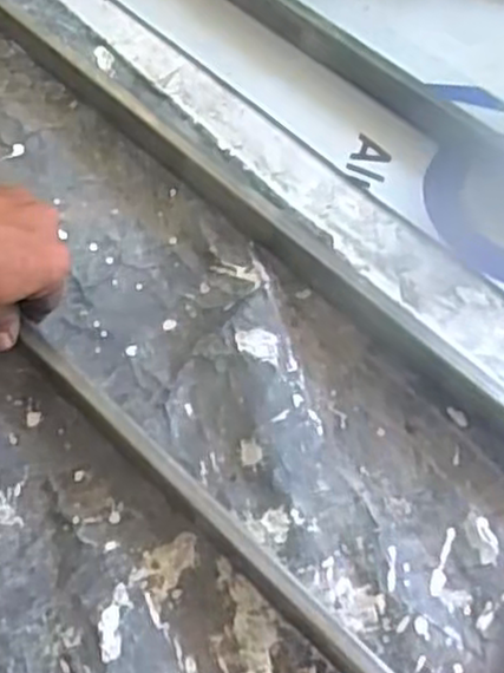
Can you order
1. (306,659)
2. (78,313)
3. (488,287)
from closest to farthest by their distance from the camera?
(306,659) < (78,313) < (488,287)

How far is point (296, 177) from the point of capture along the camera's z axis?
0.659 metres

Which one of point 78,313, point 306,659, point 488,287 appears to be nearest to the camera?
point 306,659

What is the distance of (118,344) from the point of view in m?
0.572

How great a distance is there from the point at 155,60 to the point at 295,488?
0.368 meters

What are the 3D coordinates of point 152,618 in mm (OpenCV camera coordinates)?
(-57, 151, 503)

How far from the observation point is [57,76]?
2.137 feet

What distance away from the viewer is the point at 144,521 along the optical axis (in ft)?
1.732

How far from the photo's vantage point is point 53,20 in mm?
692

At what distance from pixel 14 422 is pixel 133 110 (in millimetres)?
239

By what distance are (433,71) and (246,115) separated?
17.2cm

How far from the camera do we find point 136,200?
2.035 ft

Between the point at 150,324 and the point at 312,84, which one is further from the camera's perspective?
the point at 312,84

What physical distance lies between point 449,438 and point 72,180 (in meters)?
0.310

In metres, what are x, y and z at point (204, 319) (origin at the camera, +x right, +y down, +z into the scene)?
(-0.033, -0.013, 0.582)

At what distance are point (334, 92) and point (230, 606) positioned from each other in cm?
39.5

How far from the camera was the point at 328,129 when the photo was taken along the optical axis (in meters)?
0.678

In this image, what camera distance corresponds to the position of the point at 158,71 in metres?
0.691

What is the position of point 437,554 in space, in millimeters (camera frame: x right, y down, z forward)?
(104, 122, 552)

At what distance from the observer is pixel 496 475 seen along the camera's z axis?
578mm

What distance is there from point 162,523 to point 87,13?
1.426ft

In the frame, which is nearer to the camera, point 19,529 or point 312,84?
point 19,529
